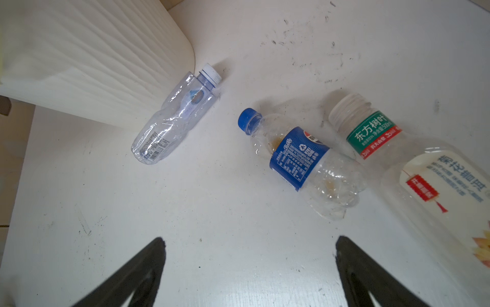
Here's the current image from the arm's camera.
Report the longest visible dimension of the Pocari Sweat bottle at <191, 98>. I need it in centimeters. Just the number.
17.9
